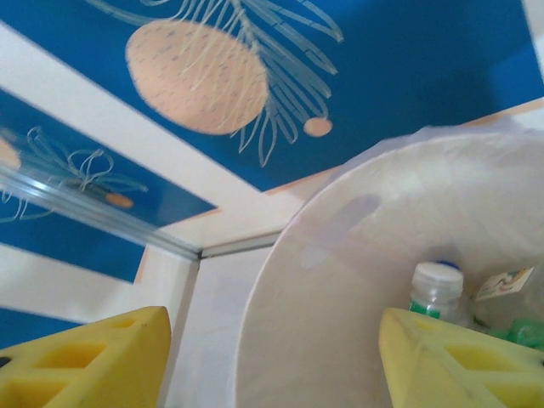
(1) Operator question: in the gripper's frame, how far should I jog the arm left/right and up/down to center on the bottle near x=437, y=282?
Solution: 140 millimetres to the right, 115 millimetres down
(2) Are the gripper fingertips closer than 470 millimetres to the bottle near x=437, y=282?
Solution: yep
